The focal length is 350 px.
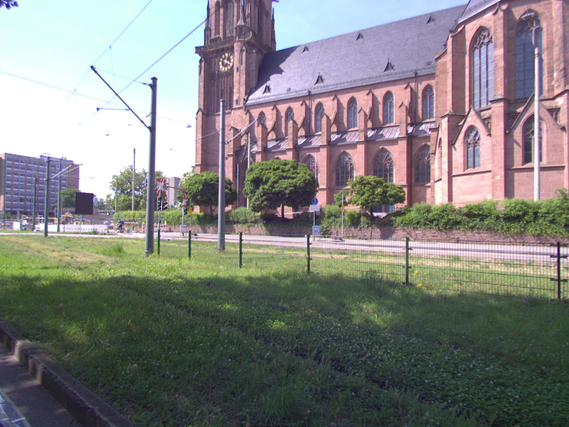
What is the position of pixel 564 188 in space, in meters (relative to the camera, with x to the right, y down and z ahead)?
(21.83, -1.91, 28.51)

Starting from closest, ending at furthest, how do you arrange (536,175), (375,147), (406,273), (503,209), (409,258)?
(406,273)
(409,258)
(503,209)
(536,175)
(375,147)

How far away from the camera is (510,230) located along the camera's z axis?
25120 millimetres

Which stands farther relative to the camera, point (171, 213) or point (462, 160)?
point (171, 213)

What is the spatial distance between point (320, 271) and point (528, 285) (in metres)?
4.91

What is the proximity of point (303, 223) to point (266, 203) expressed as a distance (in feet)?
14.0

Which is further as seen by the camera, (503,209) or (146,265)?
(503,209)

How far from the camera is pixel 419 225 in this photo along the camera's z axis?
94.6 feet

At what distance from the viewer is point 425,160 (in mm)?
43338

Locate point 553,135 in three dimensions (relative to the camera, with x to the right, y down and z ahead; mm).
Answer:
(21281, -5979, 28935)

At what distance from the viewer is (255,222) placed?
1563 inches

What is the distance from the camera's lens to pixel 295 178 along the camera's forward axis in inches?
1413

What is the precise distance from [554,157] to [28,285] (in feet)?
114

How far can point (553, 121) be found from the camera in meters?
28.9

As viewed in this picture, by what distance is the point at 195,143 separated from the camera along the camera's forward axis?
65.6 meters

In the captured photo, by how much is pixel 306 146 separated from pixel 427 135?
15.6 metres

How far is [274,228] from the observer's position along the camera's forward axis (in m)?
38.0

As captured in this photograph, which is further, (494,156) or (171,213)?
(171,213)

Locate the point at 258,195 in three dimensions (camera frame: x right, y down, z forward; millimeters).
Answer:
(-2630, -1807, 35654)

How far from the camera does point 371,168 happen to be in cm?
4604

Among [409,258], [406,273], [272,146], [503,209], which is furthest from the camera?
[272,146]

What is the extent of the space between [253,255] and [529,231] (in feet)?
64.9

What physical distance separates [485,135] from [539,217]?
992cm
